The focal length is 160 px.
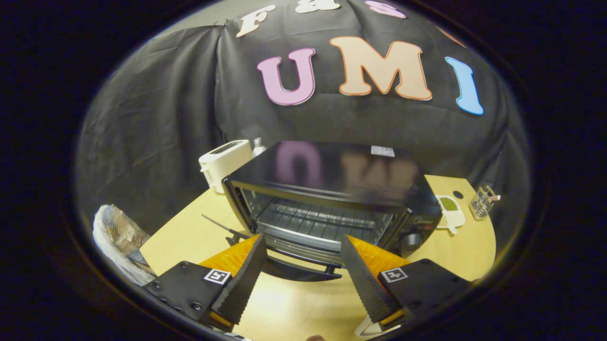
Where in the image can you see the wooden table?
[303, 303]

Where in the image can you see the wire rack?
(322,220)

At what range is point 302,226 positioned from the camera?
324 millimetres

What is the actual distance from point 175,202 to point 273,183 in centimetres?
70.8

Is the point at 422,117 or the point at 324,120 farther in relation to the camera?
the point at 324,120

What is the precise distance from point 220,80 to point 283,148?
0.721 m

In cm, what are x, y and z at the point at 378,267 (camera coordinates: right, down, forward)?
(4.7, 6.9, 7.8)

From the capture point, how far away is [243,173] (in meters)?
0.246

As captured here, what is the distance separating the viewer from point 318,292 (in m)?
0.209

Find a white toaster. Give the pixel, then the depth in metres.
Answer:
[224,163], 0.478 metres

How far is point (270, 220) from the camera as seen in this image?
31.8cm

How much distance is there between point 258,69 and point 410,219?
83.3 cm

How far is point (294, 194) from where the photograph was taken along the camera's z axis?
0.193 metres

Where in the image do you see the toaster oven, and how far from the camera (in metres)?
(332, 199), 0.176 metres

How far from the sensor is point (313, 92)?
0.550 m

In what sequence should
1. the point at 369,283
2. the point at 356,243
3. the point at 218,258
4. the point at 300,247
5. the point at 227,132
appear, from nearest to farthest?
the point at 369,283 < the point at 218,258 < the point at 356,243 < the point at 300,247 < the point at 227,132

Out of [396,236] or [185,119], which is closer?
[396,236]

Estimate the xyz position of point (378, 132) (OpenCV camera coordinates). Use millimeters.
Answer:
(279, -198, 543)

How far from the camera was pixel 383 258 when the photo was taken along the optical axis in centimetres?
8.8

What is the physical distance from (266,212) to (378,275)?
0.287 metres

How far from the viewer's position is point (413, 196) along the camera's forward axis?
0.532 feet
